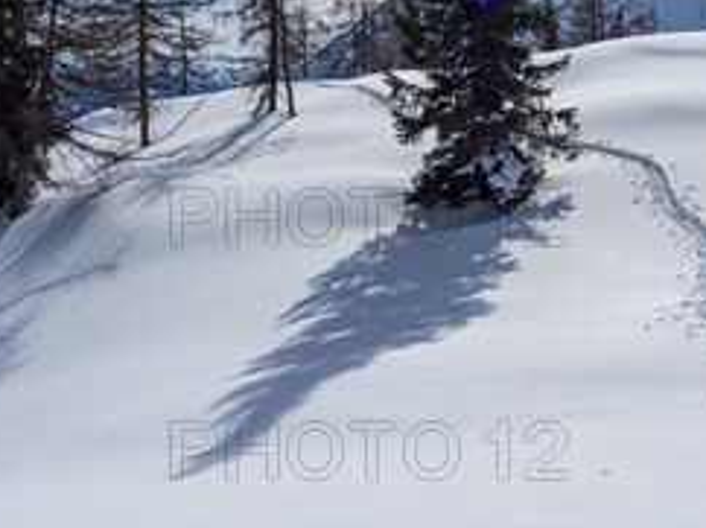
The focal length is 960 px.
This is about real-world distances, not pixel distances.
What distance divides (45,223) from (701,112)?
62.3 ft

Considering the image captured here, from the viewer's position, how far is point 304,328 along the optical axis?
1646cm

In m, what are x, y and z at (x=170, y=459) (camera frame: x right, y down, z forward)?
(-2.01, 2.15, 11.43)

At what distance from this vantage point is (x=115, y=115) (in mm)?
48371

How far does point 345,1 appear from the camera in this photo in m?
68.7

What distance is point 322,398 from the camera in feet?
41.0

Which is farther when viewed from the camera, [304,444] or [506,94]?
[506,94]

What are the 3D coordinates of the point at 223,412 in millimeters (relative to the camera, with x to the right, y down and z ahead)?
(-1619, 1855, 12864)

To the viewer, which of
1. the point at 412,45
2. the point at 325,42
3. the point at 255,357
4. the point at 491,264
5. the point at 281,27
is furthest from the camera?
the point at 325,42

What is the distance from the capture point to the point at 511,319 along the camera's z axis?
15.3 meters

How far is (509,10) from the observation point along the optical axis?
21010mm

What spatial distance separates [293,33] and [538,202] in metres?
21.0

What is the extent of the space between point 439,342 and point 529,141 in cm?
945

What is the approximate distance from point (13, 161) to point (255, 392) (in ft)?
43.7

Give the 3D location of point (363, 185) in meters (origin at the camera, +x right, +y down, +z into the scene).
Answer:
(0.29, -2.08, 25.07)

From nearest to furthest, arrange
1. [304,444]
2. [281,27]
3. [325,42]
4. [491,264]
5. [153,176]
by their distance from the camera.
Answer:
[304,444] < [491,264] < [153,176] < [281,27] < [325,42]

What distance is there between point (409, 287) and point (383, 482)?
896 centimetres

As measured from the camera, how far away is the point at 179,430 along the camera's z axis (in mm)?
12558

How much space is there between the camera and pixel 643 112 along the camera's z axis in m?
29.0

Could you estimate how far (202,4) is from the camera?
38.5m

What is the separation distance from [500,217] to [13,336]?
1036 cm

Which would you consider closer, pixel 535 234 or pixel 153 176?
pixel 535 234

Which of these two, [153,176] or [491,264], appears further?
[153,176]
